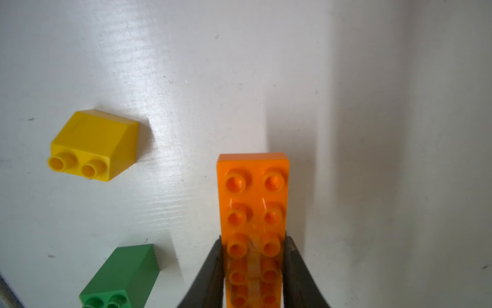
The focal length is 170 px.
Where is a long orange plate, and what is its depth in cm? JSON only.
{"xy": [252, 192], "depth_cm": 8.1}
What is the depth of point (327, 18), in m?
0.115
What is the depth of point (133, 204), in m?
0.143
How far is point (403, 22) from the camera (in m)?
0.120
